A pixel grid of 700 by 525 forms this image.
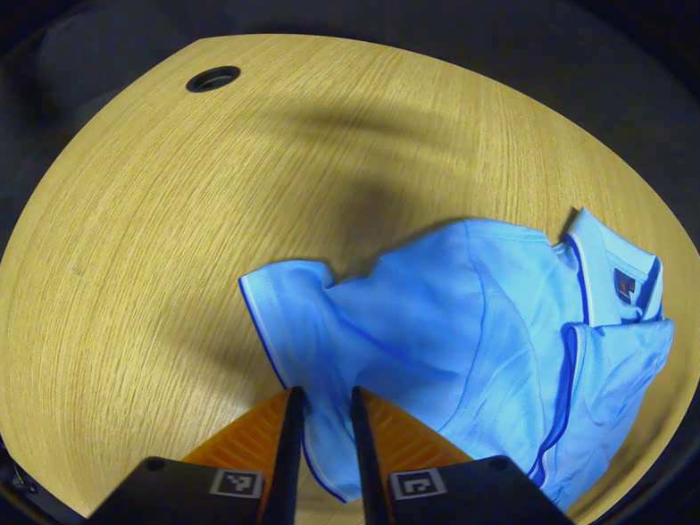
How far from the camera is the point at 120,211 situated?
17.3cm

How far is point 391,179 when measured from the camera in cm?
18.9

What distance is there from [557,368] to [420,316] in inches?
4.72

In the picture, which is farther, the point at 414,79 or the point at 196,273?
the point at 414,79

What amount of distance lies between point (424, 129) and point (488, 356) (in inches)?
7.67

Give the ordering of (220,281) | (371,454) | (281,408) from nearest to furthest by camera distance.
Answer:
(371,454)
(281,408)
(220,281)

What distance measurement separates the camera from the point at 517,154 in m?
0.20

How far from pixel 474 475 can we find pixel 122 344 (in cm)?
21.4

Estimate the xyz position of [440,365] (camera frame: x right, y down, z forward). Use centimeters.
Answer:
(5.2, 6.5, 14.5)

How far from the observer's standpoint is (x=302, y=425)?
0.348ft

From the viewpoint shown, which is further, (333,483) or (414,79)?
(414,79)

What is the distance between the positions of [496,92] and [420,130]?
143mm

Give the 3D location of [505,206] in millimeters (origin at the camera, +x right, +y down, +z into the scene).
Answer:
(116, -49, 188)

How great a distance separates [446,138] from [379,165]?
0.229 ft

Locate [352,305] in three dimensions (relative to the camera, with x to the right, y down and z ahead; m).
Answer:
(0.001, 0.027, 0.155)

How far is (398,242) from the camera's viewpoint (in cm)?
17.5

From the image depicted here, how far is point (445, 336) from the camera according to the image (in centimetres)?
15.1

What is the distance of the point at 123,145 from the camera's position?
19.3 centimetres

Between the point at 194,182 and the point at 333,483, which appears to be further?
the point at 194,182

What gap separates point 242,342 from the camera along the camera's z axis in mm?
151

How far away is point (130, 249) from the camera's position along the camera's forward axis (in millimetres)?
164

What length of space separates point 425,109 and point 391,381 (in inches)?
9.53

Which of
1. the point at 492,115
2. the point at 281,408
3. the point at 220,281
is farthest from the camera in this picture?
the point at 492,115
